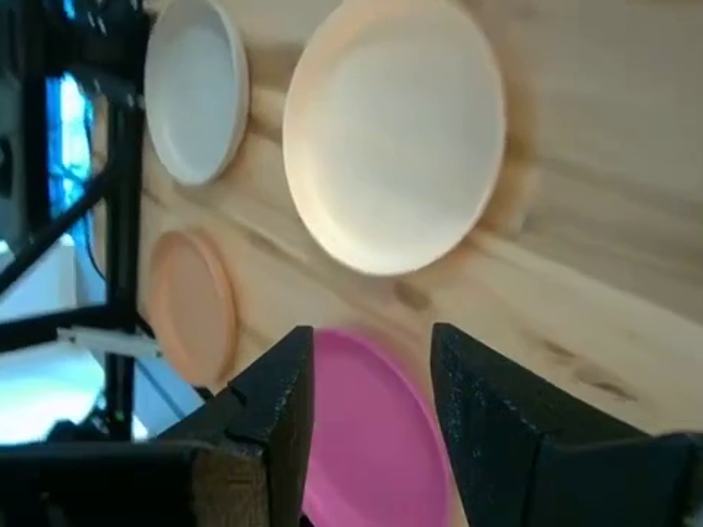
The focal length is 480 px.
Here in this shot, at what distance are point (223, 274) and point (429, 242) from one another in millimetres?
265

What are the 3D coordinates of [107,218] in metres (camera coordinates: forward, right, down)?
(0.673, -0.355, -0.065)

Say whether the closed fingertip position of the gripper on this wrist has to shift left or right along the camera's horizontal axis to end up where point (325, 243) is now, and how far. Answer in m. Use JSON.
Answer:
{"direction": "left", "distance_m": 0.026}

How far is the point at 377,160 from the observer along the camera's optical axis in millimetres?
347

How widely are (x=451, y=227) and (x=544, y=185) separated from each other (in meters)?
0.061

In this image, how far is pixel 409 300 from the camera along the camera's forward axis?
1.142 feet

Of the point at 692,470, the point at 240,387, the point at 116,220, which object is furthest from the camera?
the point at 116,220

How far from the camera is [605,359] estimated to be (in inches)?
10.38

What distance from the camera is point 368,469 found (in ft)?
1.309

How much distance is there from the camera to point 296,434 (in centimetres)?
7.7

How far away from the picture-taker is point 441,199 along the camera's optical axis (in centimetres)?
31.6

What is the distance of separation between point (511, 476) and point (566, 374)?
0.773ft

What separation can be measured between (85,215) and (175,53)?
255 millimetres

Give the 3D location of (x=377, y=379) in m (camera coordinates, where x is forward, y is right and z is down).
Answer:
(0.376, 0.020, 0.092)

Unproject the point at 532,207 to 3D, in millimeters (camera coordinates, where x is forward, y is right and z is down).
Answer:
(278, 104, -32)

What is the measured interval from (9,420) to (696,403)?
350.2 cm

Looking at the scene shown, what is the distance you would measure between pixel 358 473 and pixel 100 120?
0.617 m

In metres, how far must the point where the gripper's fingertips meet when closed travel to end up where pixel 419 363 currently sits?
0.251

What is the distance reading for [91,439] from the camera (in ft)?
2.429

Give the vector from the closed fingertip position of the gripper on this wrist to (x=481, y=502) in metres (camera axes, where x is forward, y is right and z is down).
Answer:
(-0.029, 0.016, 0.021)

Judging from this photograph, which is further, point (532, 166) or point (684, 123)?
point (532, 166)

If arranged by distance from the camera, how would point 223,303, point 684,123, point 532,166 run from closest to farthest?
point 684,123 → point 532,166 → point 223,303

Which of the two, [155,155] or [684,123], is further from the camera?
[155,155]

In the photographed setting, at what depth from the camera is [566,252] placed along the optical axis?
26.9cm

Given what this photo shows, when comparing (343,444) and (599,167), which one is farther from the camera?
(343,444)

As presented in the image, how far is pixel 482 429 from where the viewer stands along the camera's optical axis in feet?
0.257

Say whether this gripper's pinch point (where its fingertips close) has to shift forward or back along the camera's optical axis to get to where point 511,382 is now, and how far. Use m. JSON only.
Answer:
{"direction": "back", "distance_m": 0.032}
